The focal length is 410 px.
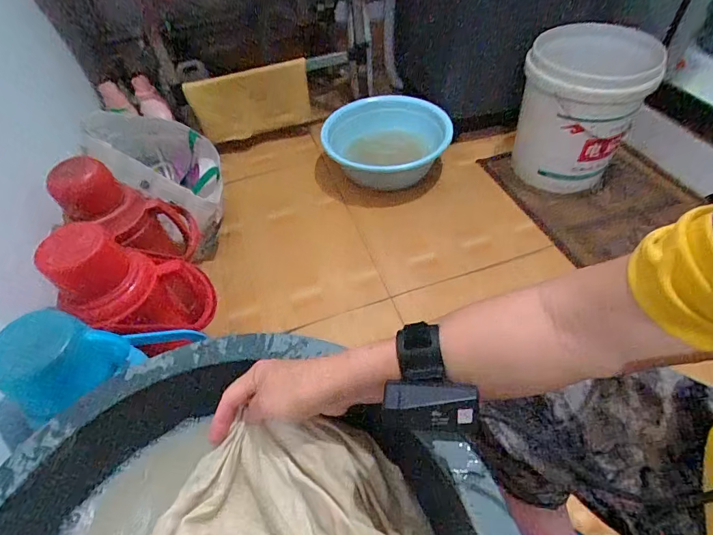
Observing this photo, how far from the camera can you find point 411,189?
1273 millimetres

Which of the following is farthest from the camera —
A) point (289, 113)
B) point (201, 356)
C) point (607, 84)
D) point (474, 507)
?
point (289, 113)

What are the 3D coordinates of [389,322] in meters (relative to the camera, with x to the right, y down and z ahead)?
(0.079, 0.131, 0.982)

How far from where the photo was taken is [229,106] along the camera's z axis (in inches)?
50.46

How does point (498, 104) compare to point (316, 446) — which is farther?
point (498, 104)

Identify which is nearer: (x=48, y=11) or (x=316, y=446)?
(x=316, y=446)

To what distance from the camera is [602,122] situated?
95.1 cm

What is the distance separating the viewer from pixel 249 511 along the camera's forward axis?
1.213ft

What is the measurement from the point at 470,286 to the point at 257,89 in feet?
2.807

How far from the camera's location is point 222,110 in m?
1.299

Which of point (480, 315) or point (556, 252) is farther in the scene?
point (556, 252)

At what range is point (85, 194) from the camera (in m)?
0.736

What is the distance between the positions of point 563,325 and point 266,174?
111.9 centimetres

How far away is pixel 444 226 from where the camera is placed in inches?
42.34

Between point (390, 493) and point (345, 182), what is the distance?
3.078 ft

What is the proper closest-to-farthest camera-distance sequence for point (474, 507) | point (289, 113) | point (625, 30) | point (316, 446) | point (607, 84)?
point (474, 507), point (316, 446), point (607, 84), point (625, 30), point (289, 113)

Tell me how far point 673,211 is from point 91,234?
129.3 cm

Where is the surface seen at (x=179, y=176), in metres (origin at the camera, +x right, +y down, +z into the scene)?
(-0.486, -0.251, 1.133)

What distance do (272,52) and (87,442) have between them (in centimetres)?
124.5

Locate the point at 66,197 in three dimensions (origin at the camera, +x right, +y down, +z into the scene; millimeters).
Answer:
(-515, -124, 731)

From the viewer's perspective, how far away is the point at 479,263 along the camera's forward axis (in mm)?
1002

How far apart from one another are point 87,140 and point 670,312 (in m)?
1.169

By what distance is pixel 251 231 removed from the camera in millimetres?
1133
